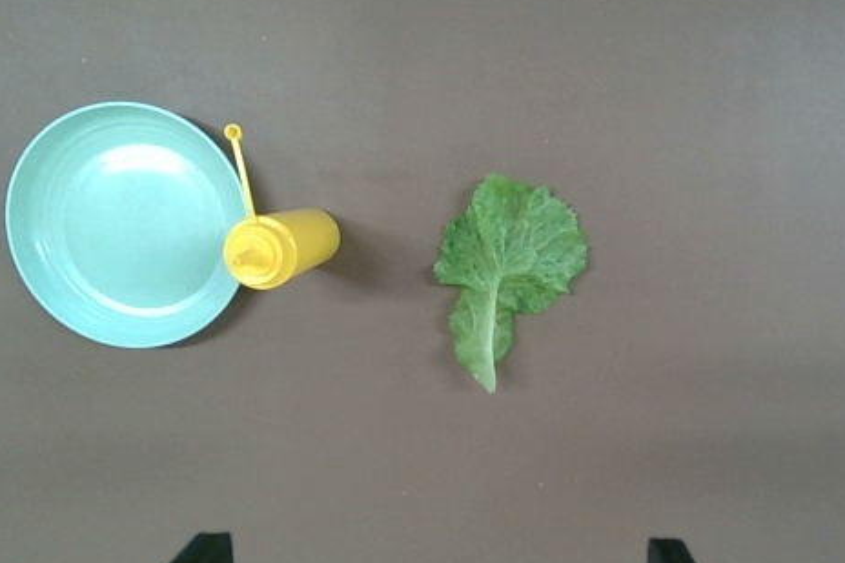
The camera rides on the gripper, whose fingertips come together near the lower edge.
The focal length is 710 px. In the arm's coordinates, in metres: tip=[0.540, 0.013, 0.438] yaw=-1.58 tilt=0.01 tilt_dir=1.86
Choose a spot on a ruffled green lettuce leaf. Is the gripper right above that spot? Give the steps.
Ruffled green lettuce leaf: at (510, 255)
Where the gripper would land: (481, 309)
Offset right in the image ≈ 0.025 m
Offset up in the image ≈ 0.043 m
Image right, in the arm's axes = (cos(yaw), sin(yaw)) = (cos(-1.58), sin(-1.58)) = (-0.009, -1.000)
Image up, in the arm's axes = (-sin(yaw), cos(yaw)) = (1.000, -0.009)
Move = offset right × image right + offset up × image up = 0.025 × (-0.009, -1.000) + 0.043 × (1.000, -0.009) = (0.043, -0.025) m
New position = tip + move = (0.540, 0.013) + (0.043, -0.025) = (0.583, -0.012) m
Length of the move = √(0.043² + (-0.025)²) = 0.050 m
Lined up (within 0.02 m)? 0.050 ≥ 0.02, so no
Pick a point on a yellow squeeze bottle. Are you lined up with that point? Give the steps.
Yellow squeeze bottle: at (279, 248)
Where the gripper would land: (481, 309)
Offset right in the image ≈ -0.124 m
Offset up in the image ≈ 0.058 m
Image right, in the arm's axes = (cos(yaw), sin(yaw)) = (cos(-1.58), sin(-1.58)) = (-0.009, -1.000)
Image up, in the arm's axes = (-sin(yaw), cos(yaw)) = (1.000, -0.009)
Move = offset right × image right + offset up × image up = -0.124 × (-0.009, -1.000) + 0.058 × (1.000, -0.009) = (0.059, 0.123) m
New position = tip + move = (0.540, 0.013) + (0.059, 0.123) = (0.599, 0.136) m
Length of the move = √(0.059² + 0.123²) = 0.136 m
Lined up (within 0.02 m)? 0.136 ≥ 0.02, so no
